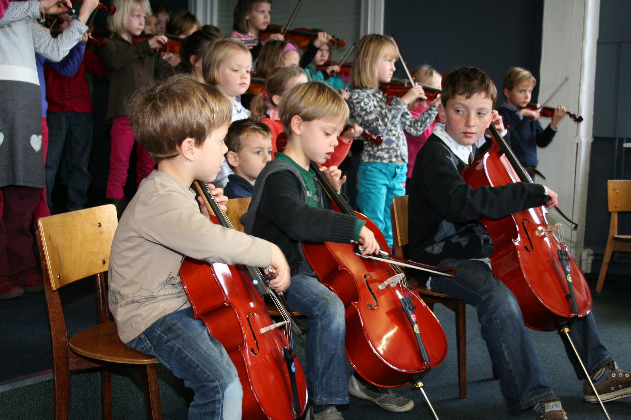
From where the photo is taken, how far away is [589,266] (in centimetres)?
397

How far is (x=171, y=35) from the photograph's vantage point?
361 centimetres

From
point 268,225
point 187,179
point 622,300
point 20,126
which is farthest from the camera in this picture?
point 622,300

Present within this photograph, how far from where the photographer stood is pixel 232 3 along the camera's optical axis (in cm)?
565

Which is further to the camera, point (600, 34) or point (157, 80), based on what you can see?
point (600, 34)

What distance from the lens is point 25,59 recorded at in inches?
91.0

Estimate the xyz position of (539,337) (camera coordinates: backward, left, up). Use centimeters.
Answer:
(-265, -109, -62)

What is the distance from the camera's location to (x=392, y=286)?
1.57 m

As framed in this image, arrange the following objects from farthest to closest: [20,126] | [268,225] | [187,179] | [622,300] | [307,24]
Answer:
[307,24] > [622,300] > [20,126] > [268,225] > [187,179]

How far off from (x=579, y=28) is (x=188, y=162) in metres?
3.47

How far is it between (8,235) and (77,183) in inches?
59.2

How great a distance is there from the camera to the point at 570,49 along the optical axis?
153 inches

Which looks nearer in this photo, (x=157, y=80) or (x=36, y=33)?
(x=157, y=80)

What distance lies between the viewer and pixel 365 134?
10.4 feet

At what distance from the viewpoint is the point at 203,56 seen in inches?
108

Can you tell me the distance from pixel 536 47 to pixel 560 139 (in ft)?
2.51

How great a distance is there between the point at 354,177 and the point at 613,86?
7.38ft

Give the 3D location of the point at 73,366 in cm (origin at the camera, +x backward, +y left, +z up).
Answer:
(-145, 65, -42)

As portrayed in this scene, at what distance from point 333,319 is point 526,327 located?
2.99 feet

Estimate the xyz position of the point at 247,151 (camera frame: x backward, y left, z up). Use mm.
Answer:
(-2444, 306, 263)

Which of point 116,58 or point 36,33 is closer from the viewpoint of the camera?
point 36,33

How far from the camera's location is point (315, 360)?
1.57 metres

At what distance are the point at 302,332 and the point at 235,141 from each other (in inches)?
44.7
